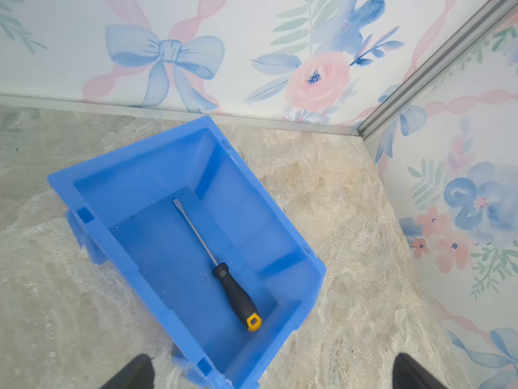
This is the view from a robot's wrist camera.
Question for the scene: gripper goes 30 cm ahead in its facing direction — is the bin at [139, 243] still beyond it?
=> no
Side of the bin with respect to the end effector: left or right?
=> left
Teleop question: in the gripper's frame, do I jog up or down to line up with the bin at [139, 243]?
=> down
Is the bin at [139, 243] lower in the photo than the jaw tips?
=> no
